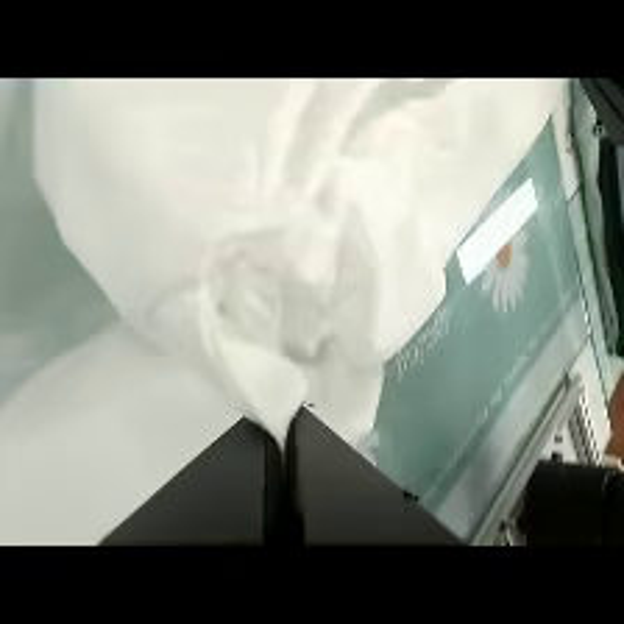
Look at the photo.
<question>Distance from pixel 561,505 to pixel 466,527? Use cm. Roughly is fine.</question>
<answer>10 cm.</answer>
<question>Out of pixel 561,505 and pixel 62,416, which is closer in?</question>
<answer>Pixel 62,416.</answer>
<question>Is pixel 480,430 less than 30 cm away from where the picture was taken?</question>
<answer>No.</answer>
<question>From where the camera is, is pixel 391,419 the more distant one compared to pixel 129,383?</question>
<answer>Yes.</answer>
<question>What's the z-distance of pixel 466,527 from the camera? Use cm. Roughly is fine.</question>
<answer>59 cm.</answer>
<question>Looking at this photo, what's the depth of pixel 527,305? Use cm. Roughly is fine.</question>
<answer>70 cm.</answer>
